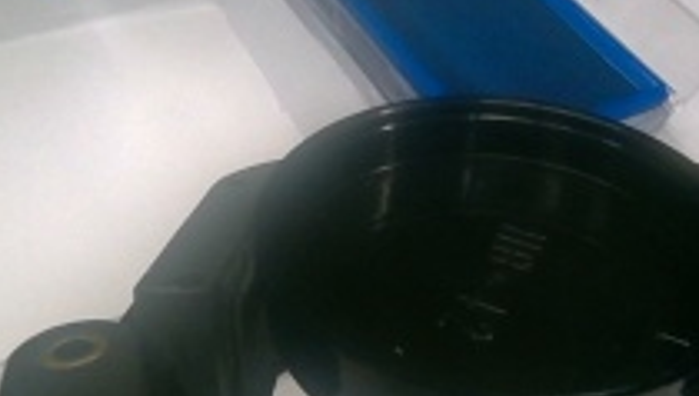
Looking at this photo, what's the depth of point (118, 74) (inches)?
9.0 inches
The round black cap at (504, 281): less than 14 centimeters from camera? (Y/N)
Y
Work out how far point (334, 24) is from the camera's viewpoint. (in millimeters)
250 millimeters
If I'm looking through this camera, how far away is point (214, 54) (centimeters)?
23.9 centimeters
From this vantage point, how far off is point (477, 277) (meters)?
0.102 meters
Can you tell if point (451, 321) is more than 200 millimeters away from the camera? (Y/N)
N
